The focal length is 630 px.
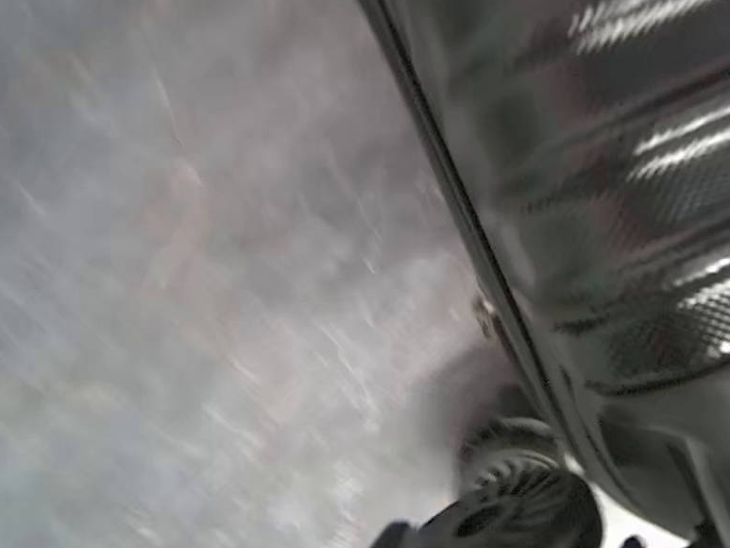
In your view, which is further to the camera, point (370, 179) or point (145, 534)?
point (145, 534)

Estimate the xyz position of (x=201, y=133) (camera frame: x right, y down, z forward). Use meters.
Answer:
(-0.071, -0.063, 0.331)

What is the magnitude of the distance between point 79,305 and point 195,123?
0.092 m

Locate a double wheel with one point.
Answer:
(511,528)

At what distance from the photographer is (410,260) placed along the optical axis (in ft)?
1.031

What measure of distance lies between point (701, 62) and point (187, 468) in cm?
29.8

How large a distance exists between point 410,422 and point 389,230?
3.40 inches

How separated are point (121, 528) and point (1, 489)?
0.053 metres

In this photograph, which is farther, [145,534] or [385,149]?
[145,534]

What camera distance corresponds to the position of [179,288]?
1.101ft

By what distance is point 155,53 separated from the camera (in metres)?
0.334

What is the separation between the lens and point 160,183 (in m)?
0.336

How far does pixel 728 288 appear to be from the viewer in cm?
9.2

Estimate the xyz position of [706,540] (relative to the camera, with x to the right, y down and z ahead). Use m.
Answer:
(0.061, 0.046, 0.107)

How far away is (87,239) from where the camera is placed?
34.3cm

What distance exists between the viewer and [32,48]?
344mm

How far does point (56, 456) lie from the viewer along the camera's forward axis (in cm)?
34.9
